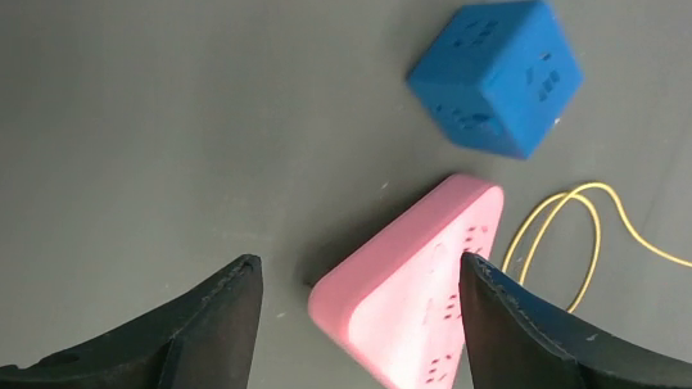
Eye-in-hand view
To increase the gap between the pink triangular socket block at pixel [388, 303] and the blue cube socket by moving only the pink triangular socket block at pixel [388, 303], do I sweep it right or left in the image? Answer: Left
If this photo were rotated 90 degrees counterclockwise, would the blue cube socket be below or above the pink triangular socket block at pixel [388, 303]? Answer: Above
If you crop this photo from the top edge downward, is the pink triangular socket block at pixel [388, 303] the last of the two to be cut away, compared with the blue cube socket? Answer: Yes
